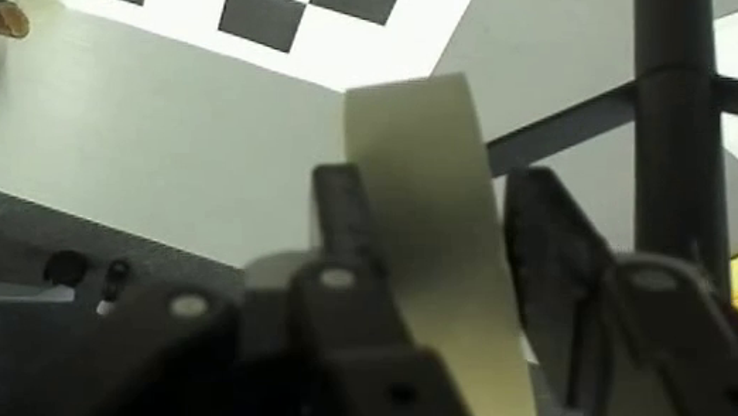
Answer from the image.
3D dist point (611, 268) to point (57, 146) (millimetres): 552
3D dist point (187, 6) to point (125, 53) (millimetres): 60
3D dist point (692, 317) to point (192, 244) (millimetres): 607
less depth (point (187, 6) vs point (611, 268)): point (611, 268)
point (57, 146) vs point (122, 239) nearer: point (57, 146)
